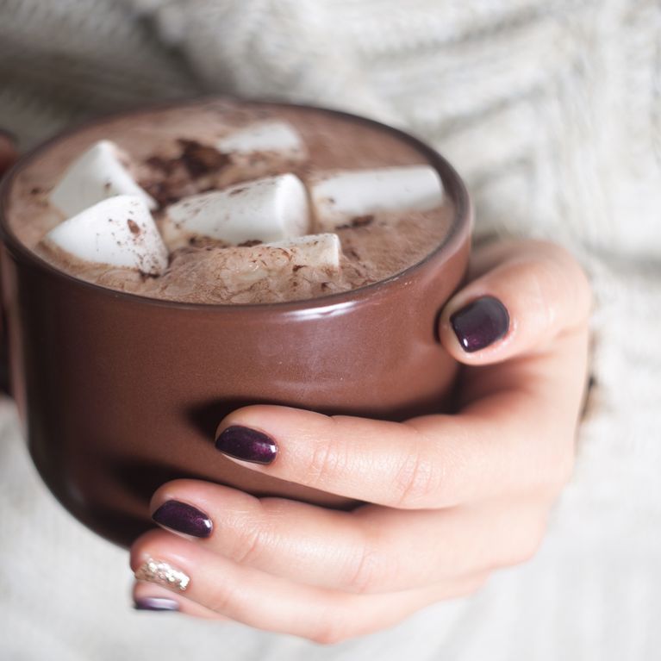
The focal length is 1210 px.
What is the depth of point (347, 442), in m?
0.23
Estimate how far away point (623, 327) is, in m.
0.34
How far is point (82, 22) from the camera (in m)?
0.35
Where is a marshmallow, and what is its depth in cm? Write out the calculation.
Pixel: (240, 212)
Edges: (163, 224), (306, 202)
Span in pixels = √((306 - 163)² + (224 - 202)²) = 145 px
True span ≈ 2.9 cm
Distance from the camera = focal length · true span / span in pixels = 1210 · 2.9 / 145 = 24.2 cm
